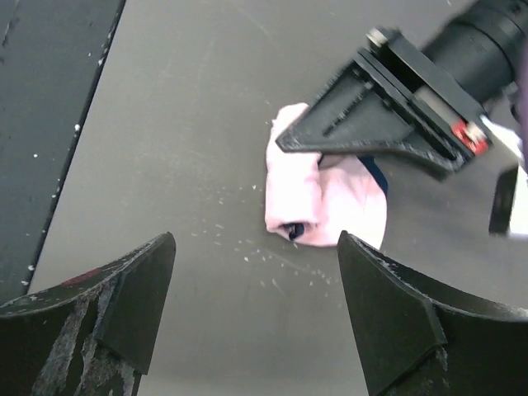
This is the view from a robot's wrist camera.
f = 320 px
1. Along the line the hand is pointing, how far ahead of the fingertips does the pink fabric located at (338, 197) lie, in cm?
8.4 cm along the approach axis.
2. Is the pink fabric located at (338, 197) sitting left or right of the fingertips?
I'm going with right.
